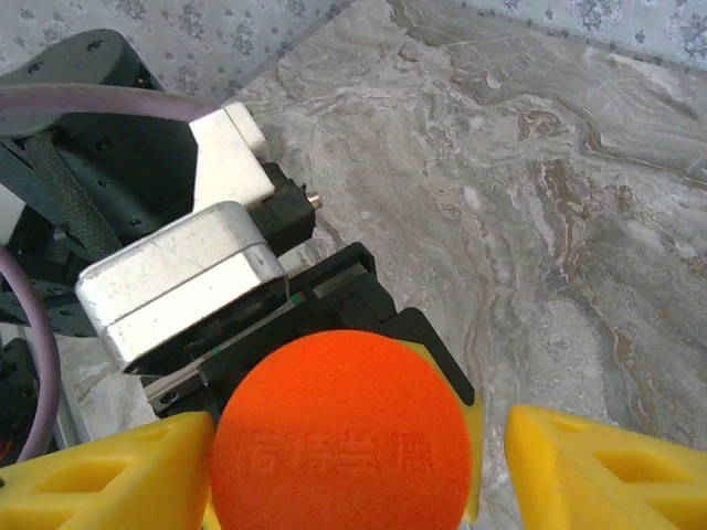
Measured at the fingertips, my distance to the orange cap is 1.5 cm.
